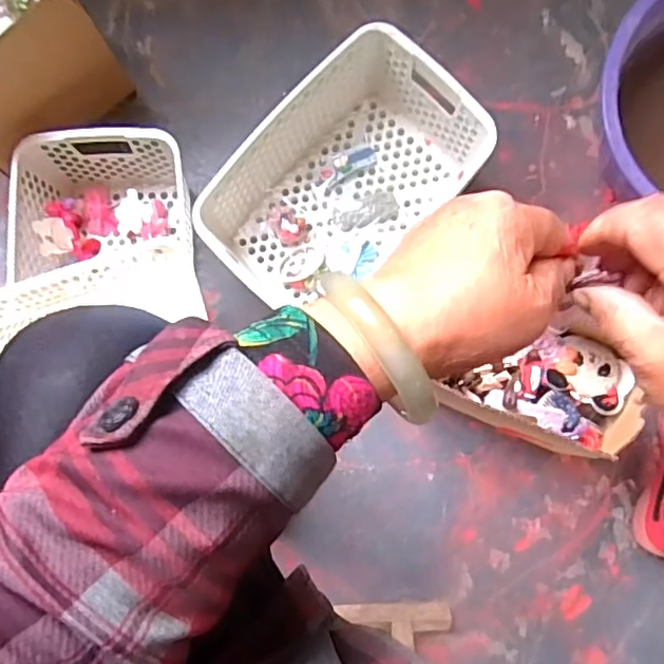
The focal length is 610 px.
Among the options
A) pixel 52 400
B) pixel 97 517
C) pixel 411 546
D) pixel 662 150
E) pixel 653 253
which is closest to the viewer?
pixel 97 517

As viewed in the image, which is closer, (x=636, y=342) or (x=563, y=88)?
(x=636, y=342)

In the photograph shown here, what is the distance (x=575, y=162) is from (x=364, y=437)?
0.42 metres

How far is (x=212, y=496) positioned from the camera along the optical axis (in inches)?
8.70

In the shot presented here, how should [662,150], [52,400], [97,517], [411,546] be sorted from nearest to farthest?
[97,517], [52,400], [411,546], [662,150]

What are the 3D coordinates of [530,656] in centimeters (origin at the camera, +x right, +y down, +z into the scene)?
(23.8, 39.1, 68.4)

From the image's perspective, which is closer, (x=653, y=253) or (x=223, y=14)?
(x=653, y=253)

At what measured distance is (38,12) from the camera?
0.66m

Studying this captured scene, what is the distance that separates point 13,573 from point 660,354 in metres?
0.26

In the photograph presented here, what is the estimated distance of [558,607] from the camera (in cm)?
68.8

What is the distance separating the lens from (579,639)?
27.04 inches

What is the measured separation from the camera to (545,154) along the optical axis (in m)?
0.79

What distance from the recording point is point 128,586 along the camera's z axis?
21.4cm

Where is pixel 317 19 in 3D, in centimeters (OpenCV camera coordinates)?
(-2.0, -37.2, 82.7)

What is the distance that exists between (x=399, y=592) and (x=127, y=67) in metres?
0.73

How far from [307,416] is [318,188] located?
0.58m

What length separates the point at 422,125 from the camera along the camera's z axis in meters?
0.78

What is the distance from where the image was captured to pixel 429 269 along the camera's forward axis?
250 mm

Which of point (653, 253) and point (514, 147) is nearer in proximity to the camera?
point (653, 253)

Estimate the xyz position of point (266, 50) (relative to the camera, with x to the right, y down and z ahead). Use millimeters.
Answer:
(-83, -337, 824)

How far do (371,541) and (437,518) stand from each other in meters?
0.09

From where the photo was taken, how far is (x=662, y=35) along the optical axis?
0.77m

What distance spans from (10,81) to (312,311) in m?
0.61
